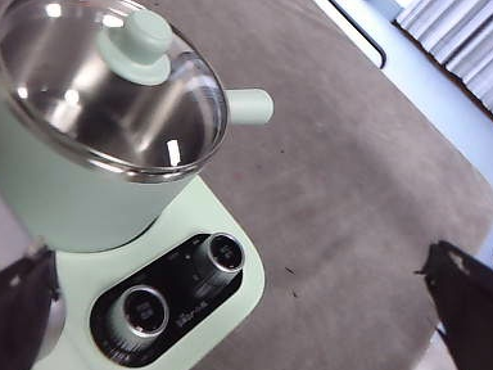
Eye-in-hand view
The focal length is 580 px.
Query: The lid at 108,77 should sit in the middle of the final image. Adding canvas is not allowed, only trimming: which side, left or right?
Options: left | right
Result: right
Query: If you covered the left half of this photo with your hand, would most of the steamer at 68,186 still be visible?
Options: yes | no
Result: no
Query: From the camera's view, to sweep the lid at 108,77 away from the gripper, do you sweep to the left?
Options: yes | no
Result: yes
